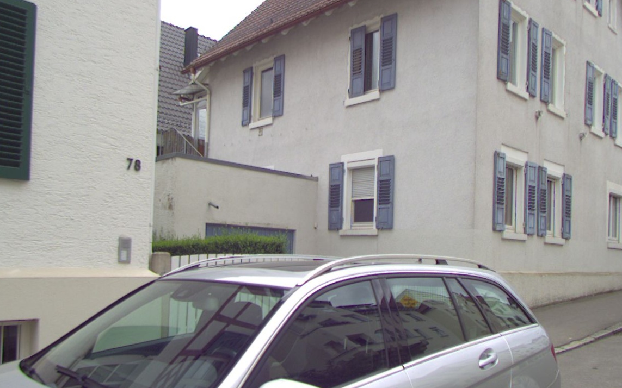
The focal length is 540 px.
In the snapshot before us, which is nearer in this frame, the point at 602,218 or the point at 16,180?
the point at 16,180

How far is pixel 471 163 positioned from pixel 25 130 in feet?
26.5

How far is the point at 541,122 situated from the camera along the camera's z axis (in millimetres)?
12451

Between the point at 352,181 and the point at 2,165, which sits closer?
the point at 2,165

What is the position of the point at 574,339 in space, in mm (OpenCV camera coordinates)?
(4108, 2216, 8621)

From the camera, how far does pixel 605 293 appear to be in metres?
14.3

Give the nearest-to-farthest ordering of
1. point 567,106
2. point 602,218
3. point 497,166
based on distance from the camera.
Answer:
point 497,166
point 567,106
point 602,218

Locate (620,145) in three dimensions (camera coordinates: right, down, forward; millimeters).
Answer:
(8815, -1288, 16315)

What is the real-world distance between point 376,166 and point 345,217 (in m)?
1.39

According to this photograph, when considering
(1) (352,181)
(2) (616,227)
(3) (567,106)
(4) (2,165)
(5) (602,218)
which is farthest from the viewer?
(2) (616,227)

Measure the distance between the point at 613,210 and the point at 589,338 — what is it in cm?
836

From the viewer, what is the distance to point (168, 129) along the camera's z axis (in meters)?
17.1

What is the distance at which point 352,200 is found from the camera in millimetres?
12681

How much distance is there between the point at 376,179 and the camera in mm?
12076

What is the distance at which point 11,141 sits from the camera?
15.1ft

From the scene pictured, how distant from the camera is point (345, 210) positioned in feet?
41.5

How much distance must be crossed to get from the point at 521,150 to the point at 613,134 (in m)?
5.71

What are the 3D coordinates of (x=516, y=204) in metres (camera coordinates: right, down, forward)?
(4.37, 0.23, 11.94)

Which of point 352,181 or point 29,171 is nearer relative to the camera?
point 29,171

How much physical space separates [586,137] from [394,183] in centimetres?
607

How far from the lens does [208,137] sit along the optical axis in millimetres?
16818

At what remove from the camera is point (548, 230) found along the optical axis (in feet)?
40.9

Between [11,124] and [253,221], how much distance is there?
290 inches
